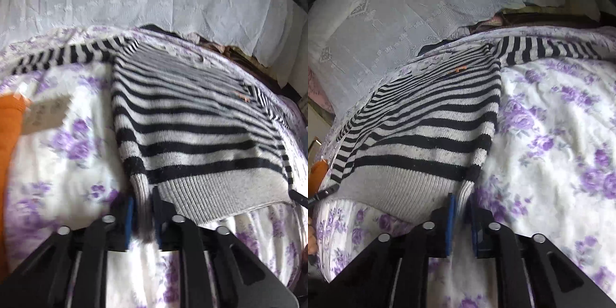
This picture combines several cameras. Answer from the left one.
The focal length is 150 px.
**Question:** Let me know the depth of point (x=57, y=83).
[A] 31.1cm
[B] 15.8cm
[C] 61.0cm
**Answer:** B

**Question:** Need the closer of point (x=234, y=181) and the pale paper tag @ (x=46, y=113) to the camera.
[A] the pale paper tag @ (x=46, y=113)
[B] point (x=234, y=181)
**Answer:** A

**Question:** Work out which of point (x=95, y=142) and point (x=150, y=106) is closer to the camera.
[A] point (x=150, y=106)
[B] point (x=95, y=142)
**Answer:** B

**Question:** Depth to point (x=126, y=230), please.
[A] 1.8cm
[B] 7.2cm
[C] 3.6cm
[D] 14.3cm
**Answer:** B

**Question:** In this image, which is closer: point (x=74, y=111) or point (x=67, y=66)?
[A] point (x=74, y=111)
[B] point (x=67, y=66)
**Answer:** A

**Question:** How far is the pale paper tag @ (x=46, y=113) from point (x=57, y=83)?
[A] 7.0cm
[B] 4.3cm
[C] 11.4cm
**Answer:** A

